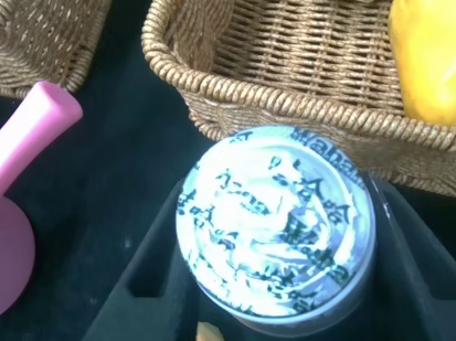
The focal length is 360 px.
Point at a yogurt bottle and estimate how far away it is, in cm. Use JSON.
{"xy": [276, 220], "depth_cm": 8.7}
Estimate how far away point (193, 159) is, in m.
0.21
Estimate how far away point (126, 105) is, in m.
0.23
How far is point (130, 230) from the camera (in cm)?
20.9
